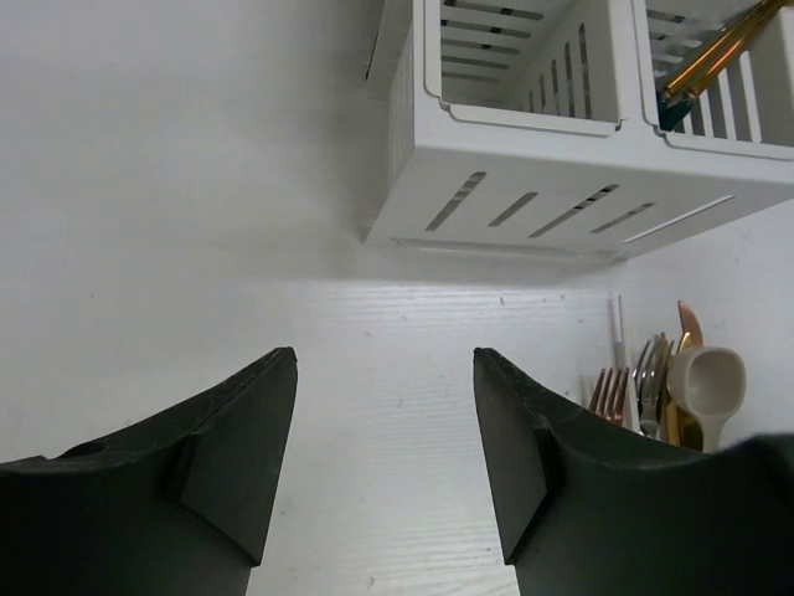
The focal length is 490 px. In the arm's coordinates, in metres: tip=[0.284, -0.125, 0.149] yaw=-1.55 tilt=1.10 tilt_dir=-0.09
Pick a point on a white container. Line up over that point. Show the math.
White container: pixel (546, 186)
Going straight down, the gripper lands at: (338, 378)
Error right in the image ≈ 0.078 m
Error up in the image ≈ 0.077 m
Image right, in the arm's axes = (cos(yaw), sin(yaw)) = (cos(-1.55), sin(-1.55)) = (0.021, -1.000)
Image up, in the arm's axes = (-sin(yaw), cos(yaw)) = (1.000, 0.021)
Move = error right × image right + error up × image up = 0.078 × (0.021, -1.000) + 0.077 × (1.000, 0.021) = (0.079, -0.076) m
New position = tip + move = (0.284, -0.125) + (0.079, -0.076) = (0.363, -0.201) m
Distance to move = √(0.079² + (-0.076)²) = 0.110 m
Lined up already (within 0.02 m)? 0.110 ≥ 0.02, so no
